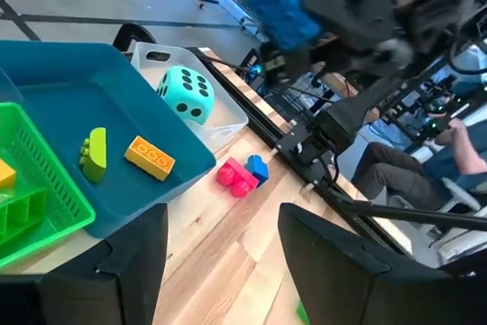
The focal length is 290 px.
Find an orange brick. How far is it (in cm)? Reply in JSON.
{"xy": [151, 154], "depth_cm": 40.7}
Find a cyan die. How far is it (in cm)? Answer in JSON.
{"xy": [185, 92], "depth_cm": 44.4}
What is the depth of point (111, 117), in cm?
44.6
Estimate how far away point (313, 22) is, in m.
0.226
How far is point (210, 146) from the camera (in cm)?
48.7
